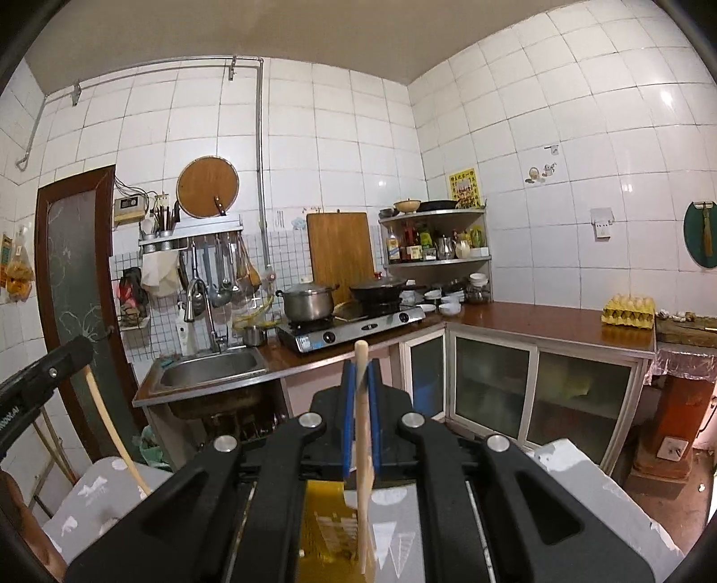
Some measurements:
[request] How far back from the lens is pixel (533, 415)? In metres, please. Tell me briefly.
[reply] Looks like 1.05 m.
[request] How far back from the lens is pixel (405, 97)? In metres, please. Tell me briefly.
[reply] Looks like 2.02 m.
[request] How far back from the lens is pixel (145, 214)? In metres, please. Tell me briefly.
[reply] Looks like 1.12 m.
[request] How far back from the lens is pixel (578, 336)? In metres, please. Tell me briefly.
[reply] Looks like 0.88 m.
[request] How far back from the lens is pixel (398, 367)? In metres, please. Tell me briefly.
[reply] Looks like 1.35 m.
